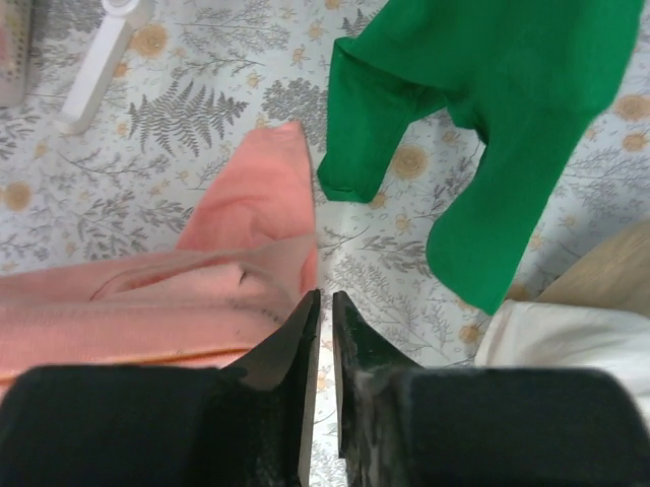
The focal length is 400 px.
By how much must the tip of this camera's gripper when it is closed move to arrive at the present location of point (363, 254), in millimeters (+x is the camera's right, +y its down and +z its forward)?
(39, -12, 291)

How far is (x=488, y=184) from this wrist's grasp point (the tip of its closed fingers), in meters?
0.09

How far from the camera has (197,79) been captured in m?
0.49

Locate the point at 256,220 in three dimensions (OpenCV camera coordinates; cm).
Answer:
(-8.2, -3.1, 45.4)

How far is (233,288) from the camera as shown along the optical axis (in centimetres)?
17.2

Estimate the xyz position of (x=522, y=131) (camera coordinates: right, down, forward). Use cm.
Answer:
(6.3, -3.8, 12.9)

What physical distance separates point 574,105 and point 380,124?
0.34m

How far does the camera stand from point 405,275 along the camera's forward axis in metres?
0.43

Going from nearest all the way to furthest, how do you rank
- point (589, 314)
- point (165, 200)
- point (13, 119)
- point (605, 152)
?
point (589, 314)
point (605, 152)
point (165, 200)
point (13, 119)

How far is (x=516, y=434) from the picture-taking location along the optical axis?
0.101ft

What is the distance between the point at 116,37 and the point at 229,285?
1.592 ft

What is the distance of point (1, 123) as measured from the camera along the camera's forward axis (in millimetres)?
527

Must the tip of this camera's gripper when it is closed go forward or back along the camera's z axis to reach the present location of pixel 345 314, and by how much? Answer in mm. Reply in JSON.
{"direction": "back", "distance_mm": 32}

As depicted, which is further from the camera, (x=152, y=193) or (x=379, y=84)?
(x=152, y=193)

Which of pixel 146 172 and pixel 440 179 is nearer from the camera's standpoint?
pixel 440 179

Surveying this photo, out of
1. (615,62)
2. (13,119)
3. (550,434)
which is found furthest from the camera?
(13,119)

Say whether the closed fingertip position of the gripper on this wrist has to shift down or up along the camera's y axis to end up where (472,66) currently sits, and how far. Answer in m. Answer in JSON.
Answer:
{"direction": "up", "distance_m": 0.129}

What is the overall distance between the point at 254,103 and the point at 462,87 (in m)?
0.28

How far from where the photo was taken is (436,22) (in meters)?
0.25

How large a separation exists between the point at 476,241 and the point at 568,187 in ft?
0.94

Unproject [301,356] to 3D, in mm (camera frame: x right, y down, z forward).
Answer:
(-7, 26, 95)

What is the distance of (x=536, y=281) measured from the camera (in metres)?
0.41

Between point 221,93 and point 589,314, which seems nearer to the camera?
point 589,314

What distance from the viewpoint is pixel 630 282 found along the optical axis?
286mm

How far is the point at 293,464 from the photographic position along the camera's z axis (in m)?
0.09

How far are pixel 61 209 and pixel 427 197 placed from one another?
0.45 m

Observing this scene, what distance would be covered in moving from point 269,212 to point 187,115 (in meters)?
0.17
